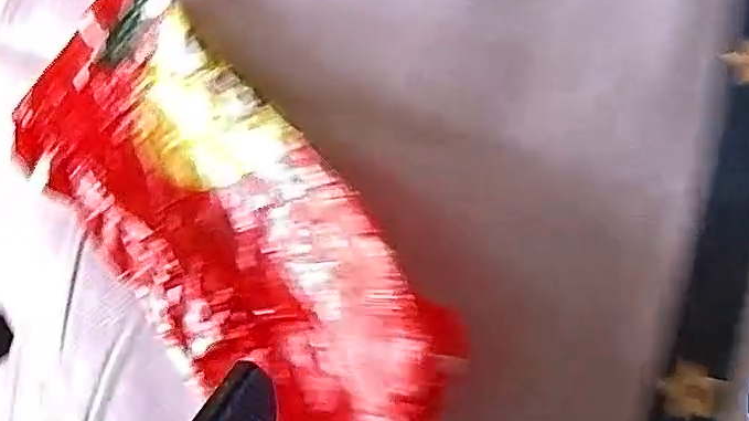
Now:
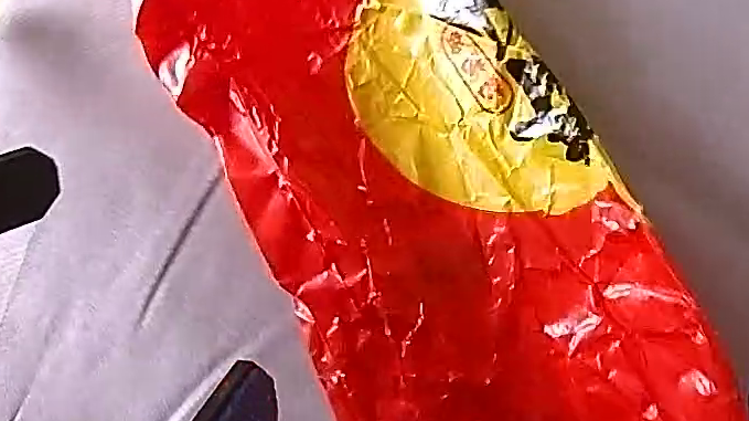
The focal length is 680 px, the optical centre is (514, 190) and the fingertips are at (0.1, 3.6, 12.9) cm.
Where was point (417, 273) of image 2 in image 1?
[185, 237]
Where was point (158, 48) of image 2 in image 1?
[28, 162]
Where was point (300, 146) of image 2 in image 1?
[116, 189]
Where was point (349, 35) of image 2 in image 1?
[132, 113]
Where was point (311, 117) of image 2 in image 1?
[119, 169]
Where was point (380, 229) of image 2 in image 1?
[160, 219]
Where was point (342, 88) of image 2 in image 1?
[134, 146]
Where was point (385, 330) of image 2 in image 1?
[188, 289]
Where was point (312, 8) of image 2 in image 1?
[109, 104]
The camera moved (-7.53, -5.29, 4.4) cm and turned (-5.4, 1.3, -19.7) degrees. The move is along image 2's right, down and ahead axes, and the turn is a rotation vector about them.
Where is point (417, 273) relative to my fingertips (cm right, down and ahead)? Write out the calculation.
Match in image 1: (185, 237)
Lens distortion: too large to triangulate
Depth ≈ 13.4 cm
Right of the camera = (x − centre x) × depth ÷ focal length = (417 − 514) × 13.4 ÷ 680 = -1.9 cm
Down from the camera = (y − centre y) × depth ÷ focal length = (273 − 190) × 13.4 ÷ 680 = 1.6 cm
From the fingertips = (right, down, depth) − fingertips = (-1.9, 1.6, 13.4) − (0.1, 3.6, 12.9) = (-2.0, -2.0, 0.5) cm
Is that point where the fingertips would close? maybe
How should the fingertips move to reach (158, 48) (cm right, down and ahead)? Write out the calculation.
Match in image 1: (28, 162)
Lens distortion: too large to triangulate
Depth ≈ 14.5 cm
Right of the camera ≈ -8.6 cm
Down from the camera ≈ -3.4 cm
From the fingertips = (right, down, depth) − fingertips = (-8.6, -3.4, 14.5) − (0.1, 3.6, 12.9) = (-8.7, -7.0, 1.6) cm
Is that point where the fingertips would close? no
